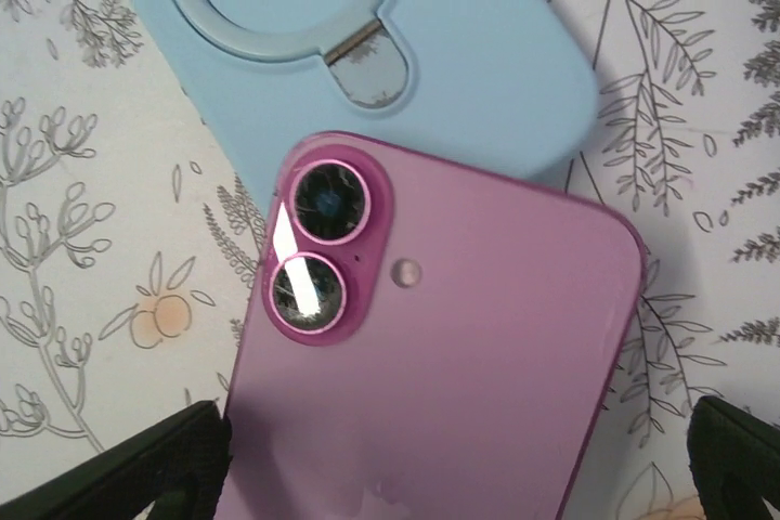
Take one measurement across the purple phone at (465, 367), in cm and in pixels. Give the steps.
True size ≈ 7.0 cm
Opposite edges: (247, 318), (601, 399)
Apparent size = √((601 − 247)² + (399 − 318)²) = 363 px
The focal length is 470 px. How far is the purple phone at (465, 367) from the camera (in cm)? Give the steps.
Distance from the camera = focal length × true size ÷ apparent size = 470 × 7.0 ÷ 363 = 9.1 cm
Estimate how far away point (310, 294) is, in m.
0.087
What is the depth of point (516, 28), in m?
0.096
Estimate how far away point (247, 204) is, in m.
0.113
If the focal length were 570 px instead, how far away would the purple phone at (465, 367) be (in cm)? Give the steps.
Distance from the camera = focal length × true size ÷ apparent size = 570 × 7.0 ÷ 363 = 11.0 cm
